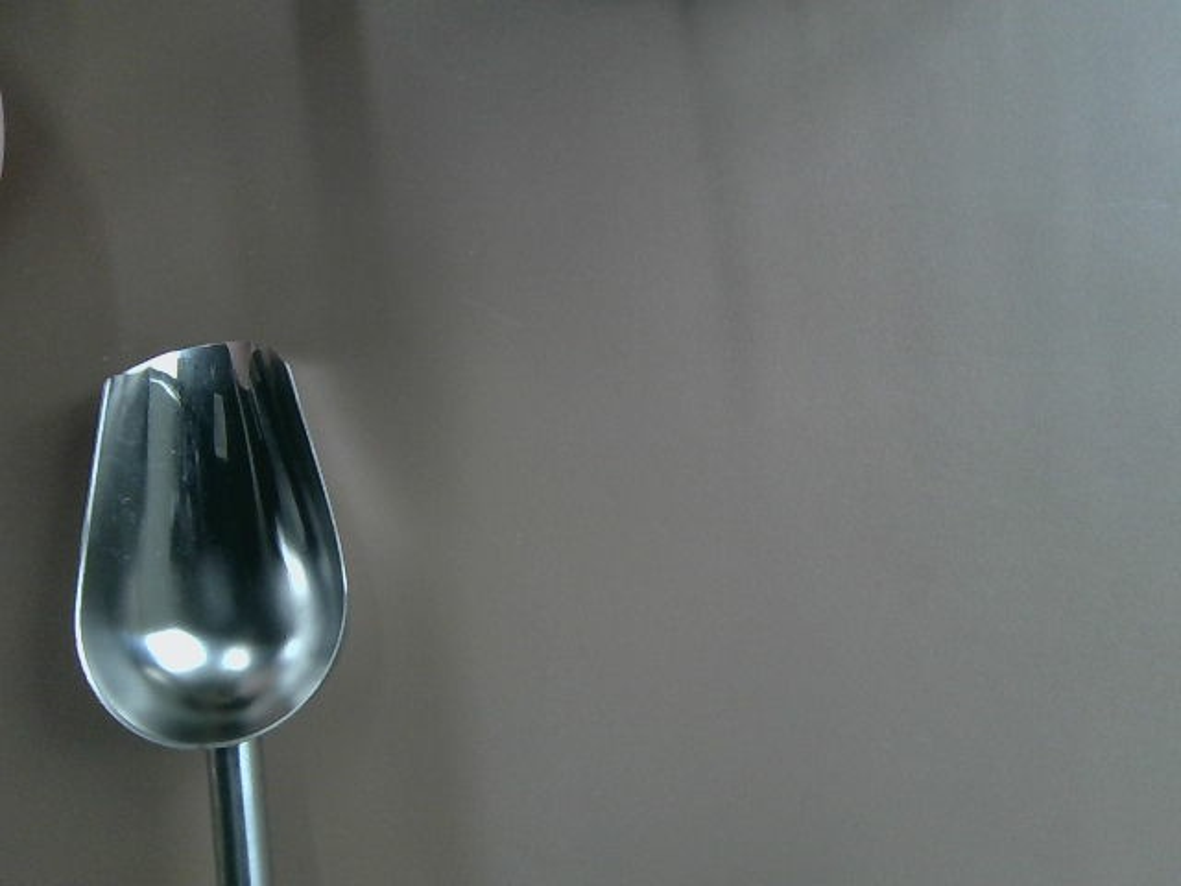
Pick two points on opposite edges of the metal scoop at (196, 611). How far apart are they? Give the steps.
True size ≈ 9.3 cm
Opposite edges: (77, 603), (344, 622)
Size in pixels = √((344 - 77)² + (622 - 603)²) = 268 px
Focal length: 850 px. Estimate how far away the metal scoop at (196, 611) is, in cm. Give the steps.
Depth = focal length · true size / size in pixels = 850 · 9.3 / 268 = 29.5 cm
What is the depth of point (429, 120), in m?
0.330
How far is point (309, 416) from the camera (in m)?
0.336
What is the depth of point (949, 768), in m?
0.345
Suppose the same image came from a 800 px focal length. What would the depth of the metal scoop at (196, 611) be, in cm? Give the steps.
Depth = focal length · true size / size in pixels = 800 · 9.3 / 268 = 27.8 cm
